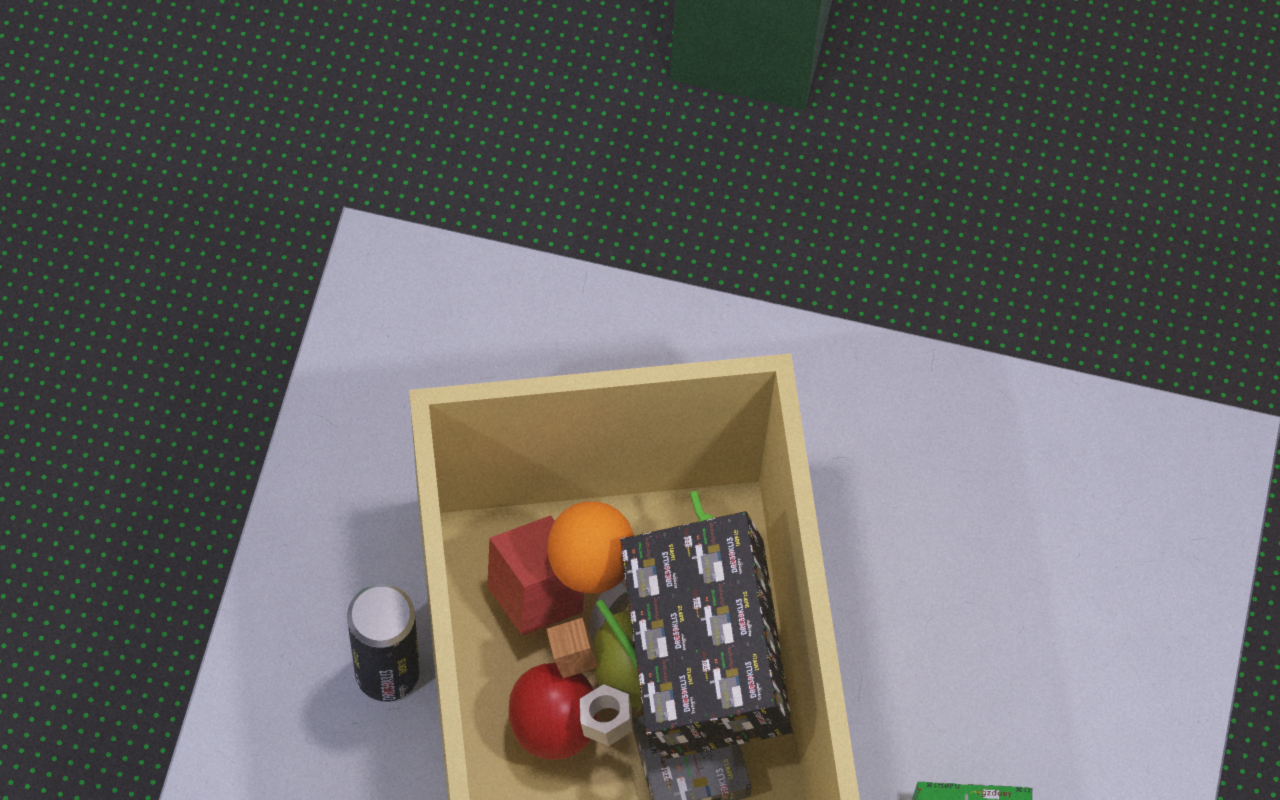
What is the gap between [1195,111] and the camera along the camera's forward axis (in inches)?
149.52

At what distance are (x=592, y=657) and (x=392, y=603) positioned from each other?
164 mm

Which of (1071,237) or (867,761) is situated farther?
(1071,237)

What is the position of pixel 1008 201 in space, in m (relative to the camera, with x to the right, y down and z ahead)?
(0.409, -0.221, 3.742)

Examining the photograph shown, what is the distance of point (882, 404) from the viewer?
2.866 metres

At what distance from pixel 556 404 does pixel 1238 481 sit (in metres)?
0.610

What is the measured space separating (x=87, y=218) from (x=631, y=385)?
124.6 cm

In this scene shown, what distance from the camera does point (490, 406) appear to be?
2.628m

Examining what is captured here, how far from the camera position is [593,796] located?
8.886 ft

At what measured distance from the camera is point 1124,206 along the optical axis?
147.40 inches

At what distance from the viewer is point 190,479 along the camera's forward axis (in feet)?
11.720

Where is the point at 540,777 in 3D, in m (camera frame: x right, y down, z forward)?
(-0.080, 0.304, 2.714)

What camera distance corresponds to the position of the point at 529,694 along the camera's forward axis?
8.752 feet

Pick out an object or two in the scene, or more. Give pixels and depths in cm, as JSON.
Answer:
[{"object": "can", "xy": [384, 642], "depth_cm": 262.1}, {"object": "block", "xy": [572, 648], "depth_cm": 264.8}]

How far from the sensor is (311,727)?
2.729 meters

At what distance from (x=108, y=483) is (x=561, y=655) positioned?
105.4 cm

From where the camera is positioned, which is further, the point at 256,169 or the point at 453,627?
the point at 256,169

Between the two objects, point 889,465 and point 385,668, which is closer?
point 385,668
